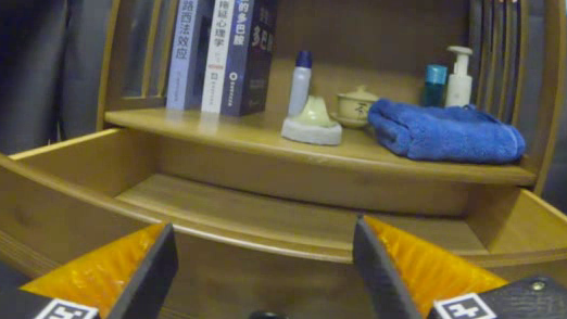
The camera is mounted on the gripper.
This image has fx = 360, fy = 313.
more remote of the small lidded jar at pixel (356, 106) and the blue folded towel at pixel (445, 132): the small lidded jar
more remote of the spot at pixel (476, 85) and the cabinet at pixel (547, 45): the spot at pixel (476, 85)
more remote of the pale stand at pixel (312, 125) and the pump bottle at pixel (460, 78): the pump bottle
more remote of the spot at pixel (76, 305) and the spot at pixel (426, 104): the spot at pixel (426, 104)
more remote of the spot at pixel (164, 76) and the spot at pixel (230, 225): the spot at pixel (164, 76)
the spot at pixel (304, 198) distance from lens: 20 in
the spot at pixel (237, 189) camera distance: 21 in
